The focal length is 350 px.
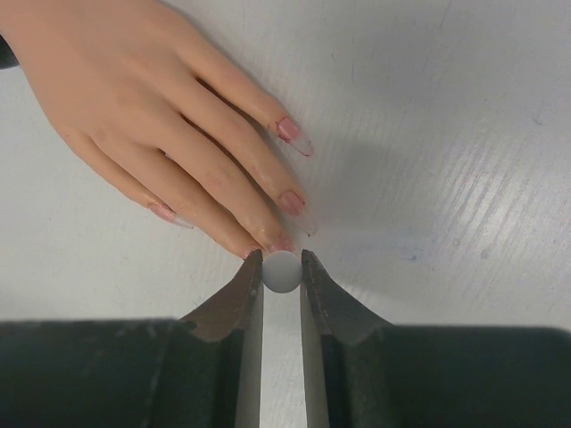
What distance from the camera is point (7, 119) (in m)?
0.21

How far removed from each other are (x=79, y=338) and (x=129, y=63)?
5.36 inches

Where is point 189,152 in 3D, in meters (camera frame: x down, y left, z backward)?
(-0.028, 0.041, -0.148)

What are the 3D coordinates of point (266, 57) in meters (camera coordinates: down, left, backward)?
(-0.072, 0.009, -0.154)

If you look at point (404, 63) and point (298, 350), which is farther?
point (298, 350)

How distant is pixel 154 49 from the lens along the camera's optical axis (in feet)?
0.46

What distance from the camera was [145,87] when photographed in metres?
0.14

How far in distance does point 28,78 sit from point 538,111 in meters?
0.22

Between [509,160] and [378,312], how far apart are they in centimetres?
8.5

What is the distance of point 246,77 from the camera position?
0.15m

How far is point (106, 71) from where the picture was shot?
140 mm

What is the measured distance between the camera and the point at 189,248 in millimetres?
191

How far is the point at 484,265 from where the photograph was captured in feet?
0.47

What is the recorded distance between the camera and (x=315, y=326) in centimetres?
7.4

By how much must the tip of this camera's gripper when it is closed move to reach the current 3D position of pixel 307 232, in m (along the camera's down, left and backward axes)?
(-0.011, -0.011, -0.016)

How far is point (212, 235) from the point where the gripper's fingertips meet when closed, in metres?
0.04

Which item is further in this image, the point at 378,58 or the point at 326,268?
the point at 326,268

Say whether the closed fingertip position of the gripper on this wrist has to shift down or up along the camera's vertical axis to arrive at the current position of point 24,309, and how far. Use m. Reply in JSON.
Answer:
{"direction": "down", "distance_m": 0.049}

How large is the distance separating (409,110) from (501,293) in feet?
0.28

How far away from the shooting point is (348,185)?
155 millimetres

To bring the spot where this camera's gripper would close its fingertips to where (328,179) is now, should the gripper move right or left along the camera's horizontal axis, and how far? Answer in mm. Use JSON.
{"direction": "right", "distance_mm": 20}

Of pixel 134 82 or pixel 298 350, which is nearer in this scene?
pixel 134 82

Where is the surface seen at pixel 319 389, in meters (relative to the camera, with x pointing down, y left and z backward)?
(0.031, -0.006, -0.063)

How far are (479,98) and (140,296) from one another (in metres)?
0.20

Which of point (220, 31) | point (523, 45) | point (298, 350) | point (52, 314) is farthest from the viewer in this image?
point (52, 314)

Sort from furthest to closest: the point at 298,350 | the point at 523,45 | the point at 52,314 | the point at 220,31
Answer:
1. the point at 52,314
2. the point at 298,350
3. the point at 220,31
4. the point at 523,45

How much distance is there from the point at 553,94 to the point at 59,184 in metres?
0.25
